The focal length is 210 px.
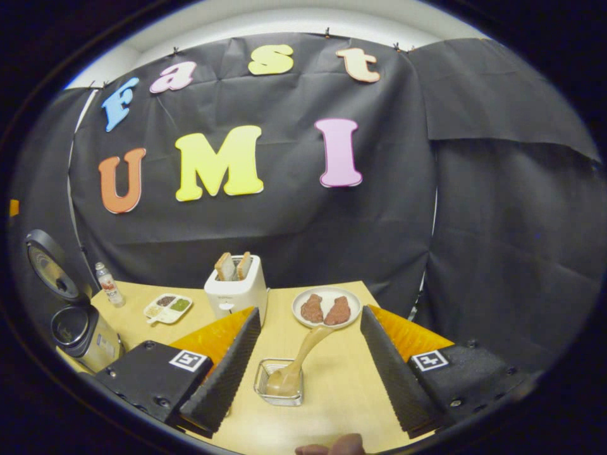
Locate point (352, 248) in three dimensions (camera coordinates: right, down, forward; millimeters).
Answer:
(202, 96, 823)

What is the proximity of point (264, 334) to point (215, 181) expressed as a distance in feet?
2.081

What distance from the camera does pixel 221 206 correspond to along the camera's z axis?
2.427 ft

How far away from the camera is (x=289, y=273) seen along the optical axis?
813mm

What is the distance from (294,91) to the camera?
688mm

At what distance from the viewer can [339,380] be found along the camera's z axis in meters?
0.299

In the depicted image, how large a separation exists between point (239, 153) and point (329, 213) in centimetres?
44.7

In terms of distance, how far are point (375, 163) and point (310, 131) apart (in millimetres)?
304

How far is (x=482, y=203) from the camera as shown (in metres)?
0.540

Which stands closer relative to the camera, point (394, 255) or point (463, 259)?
point (463, 259)

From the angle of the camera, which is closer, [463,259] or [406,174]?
[463,259]

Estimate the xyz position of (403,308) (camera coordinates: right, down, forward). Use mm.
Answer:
(534, 491, 914)

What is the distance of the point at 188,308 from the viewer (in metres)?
0.549

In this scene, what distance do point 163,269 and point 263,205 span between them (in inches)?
22.08

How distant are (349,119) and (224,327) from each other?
879mm

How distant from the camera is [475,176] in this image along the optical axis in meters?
0.553

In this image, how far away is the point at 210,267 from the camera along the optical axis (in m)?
0.762

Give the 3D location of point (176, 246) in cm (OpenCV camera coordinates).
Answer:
(-52.5, 8.7, 72.2)

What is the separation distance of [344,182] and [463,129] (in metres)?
0.613

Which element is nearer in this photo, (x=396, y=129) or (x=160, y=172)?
(x=160, y=172)

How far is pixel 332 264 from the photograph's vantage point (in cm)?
82.7
